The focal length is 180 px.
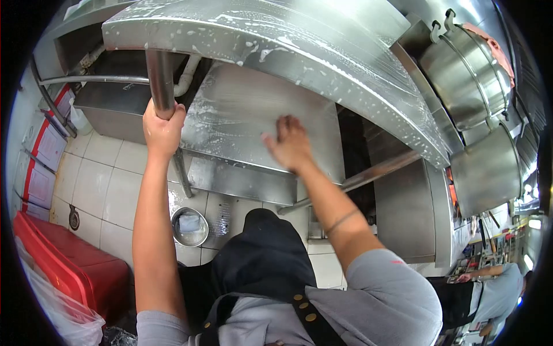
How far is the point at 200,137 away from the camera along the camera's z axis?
0.405 metres

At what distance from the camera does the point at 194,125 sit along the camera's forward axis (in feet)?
1.352

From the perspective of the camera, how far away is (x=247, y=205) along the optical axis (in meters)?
0.899

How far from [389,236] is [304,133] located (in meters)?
0.416

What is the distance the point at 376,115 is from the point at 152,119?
33.7 cm

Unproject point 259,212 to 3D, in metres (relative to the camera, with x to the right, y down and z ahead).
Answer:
(-0.084, 0.169, 0.705)

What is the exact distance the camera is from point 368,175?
451 mm

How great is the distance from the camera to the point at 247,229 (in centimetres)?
62.1

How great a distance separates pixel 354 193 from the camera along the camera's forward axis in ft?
3.184

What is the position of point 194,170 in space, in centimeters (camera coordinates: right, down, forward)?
(-36.3, -0.3, 69.4)

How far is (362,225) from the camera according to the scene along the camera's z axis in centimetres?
34.4

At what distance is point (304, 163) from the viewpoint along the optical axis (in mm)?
443

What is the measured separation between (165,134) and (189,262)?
29.79 inches

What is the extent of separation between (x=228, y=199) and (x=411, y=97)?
90.2 cm

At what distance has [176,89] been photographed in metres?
0.638

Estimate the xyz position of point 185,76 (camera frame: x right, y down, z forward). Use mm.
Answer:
(-429, -426, 640)
